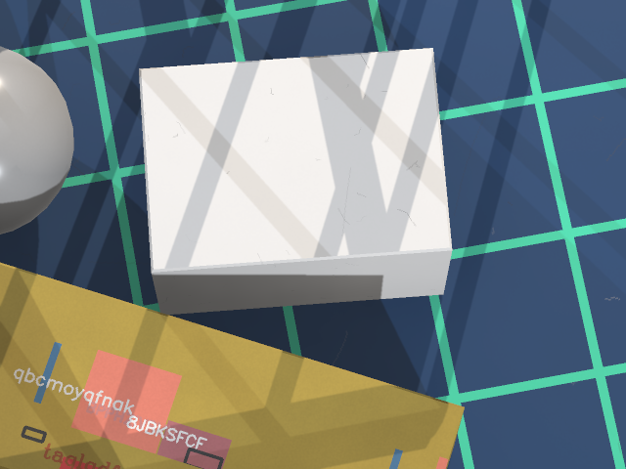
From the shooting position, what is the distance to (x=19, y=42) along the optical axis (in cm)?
93.6

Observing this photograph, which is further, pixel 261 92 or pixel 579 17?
pixel 579 17

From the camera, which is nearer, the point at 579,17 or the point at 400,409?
the point at 400,409

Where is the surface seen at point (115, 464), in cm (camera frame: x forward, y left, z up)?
(82.5, 6.3, -7.3)

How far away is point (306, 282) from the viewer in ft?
2.887

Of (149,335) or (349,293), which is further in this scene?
(349,293)

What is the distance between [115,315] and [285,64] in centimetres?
10.4

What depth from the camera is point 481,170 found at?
923 millimetres

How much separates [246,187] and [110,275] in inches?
3.12

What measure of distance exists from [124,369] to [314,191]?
0.288 ft

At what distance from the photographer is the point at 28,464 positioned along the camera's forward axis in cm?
82.5

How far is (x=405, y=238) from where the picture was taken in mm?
854

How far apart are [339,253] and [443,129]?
0.095m

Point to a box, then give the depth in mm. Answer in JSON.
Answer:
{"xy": [294, 181], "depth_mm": 859}

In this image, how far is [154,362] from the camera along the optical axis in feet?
2.735

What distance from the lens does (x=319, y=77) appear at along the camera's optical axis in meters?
0.869

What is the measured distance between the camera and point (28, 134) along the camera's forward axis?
0.865 m

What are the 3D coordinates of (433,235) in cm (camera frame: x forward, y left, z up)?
(85.4, -4.0, 0.0)
